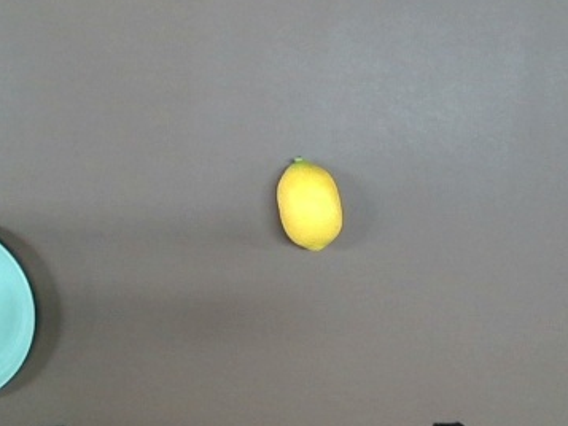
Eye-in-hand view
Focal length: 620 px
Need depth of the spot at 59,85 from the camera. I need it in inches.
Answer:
24.9in
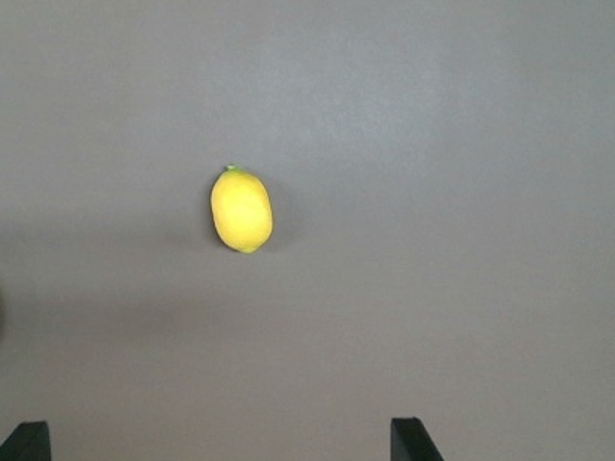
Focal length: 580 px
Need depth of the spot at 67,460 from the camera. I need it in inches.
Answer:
25.5in
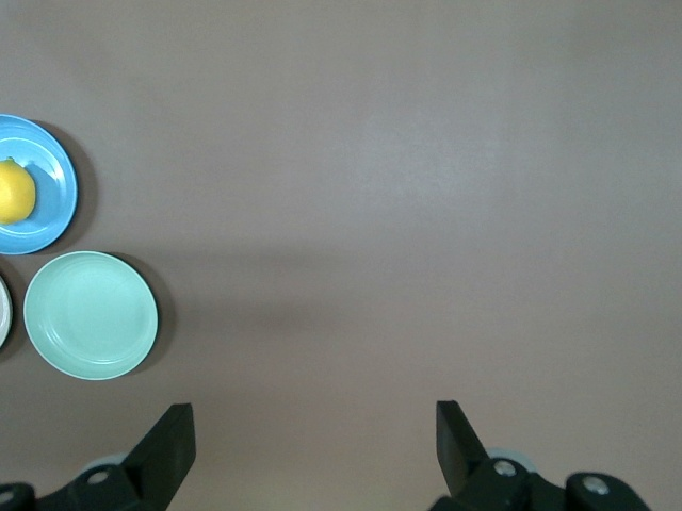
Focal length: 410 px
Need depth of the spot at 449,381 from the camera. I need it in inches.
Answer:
25.4in
